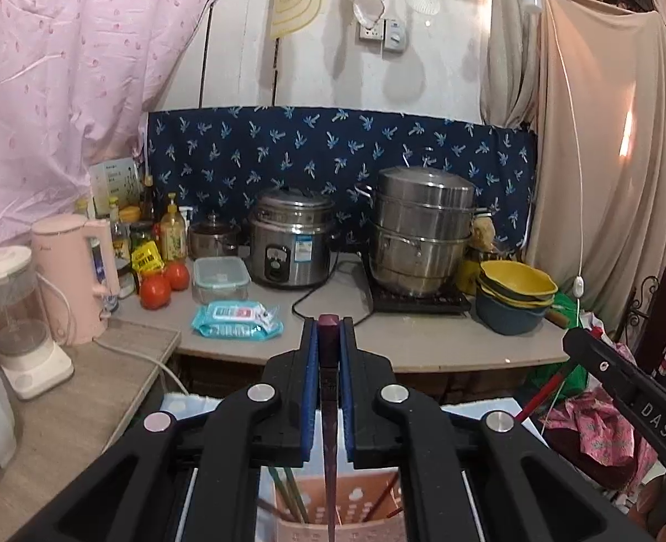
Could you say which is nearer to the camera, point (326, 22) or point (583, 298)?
point (326, 22)

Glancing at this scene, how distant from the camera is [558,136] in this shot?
92.4 cm

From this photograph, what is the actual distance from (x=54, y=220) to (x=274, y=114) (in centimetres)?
76.8

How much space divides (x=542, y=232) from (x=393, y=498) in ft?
3.612

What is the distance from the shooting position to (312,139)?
3.484 feet

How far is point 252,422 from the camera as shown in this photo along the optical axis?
0.229 feet

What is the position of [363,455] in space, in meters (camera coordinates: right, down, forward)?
(0.007, 0.041, 0.067)

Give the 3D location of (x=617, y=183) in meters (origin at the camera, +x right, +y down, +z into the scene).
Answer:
(1.102, -0.301, 0.933)

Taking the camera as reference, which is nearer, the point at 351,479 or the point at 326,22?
the point at 351,479

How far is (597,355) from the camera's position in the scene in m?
0.146

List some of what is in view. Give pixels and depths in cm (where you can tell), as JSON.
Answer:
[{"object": "counter", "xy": [438, 349], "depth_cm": 75.6}, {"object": "rice cooker", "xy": [291, 239], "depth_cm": 89.6}, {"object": "steel steamer pot", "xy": [422, 233], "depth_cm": 80.9}, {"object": "dark red chopstick", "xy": [329, 477]}, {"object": "pink kettle", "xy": [73, 277], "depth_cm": 50.8}]

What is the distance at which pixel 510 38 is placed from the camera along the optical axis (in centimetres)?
91.3

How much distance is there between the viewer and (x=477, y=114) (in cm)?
115.0

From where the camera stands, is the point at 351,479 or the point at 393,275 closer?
the point at 351,479

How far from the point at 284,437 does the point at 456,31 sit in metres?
1.438

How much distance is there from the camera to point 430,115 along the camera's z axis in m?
1.146

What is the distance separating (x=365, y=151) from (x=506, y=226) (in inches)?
22.14

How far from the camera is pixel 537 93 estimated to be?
0.953 meters
